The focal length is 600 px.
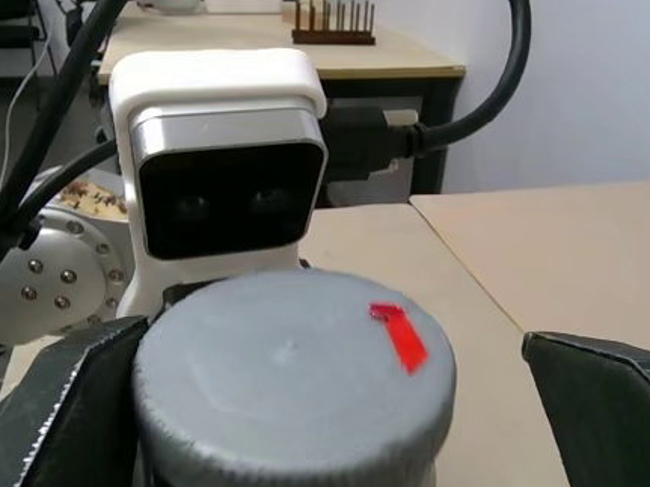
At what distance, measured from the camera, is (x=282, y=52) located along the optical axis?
5.42 inches

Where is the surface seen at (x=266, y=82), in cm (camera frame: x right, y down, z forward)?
(-1.2, -3.4, 12.8)

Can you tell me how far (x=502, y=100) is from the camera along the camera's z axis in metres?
0.16

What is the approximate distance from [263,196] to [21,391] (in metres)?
0.08

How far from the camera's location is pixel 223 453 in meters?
0.07

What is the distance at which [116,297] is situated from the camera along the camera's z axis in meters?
0.22

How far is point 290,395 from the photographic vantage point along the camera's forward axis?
0.247 feet

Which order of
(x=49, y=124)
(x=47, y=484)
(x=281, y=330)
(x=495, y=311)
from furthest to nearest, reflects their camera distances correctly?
(x=495, y=311)
(x=49, y=124)
(x=281, y=330)
(x=47, y=484)

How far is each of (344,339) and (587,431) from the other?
1.43 inches

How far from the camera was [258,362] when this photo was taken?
0.268 feet

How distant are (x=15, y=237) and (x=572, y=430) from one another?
15.0 cm

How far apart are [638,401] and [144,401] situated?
0.204 feet

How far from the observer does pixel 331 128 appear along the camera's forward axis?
0.15 m

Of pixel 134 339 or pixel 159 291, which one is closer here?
pixel 134 339

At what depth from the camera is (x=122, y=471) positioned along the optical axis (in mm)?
75

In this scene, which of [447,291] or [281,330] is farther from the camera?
[447,291]

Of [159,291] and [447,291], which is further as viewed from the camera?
[447,291]

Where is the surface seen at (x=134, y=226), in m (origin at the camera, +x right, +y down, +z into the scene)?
(-0.043, -0.004, 0.134)

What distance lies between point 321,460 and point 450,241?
0.53 m

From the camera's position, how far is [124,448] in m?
0.08

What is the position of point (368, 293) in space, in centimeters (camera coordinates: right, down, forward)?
(0.7, 0.8, 10.0)

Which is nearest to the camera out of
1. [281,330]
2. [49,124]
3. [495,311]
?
[281,330]

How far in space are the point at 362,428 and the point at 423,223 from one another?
563mm
